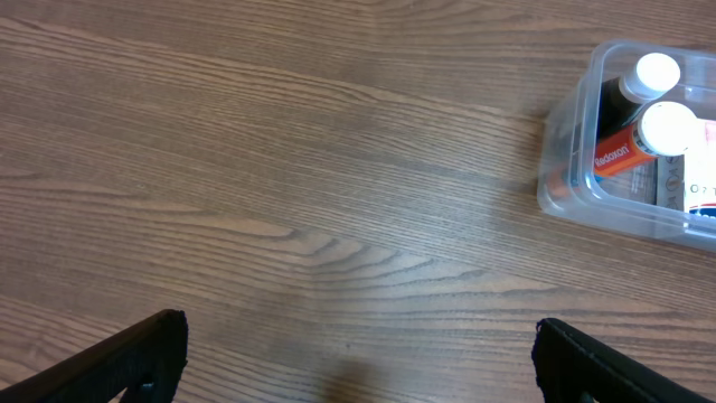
The white ribbed cap @ (x=652, y=77) is located 284 millimetres from the end effector's fingertips.
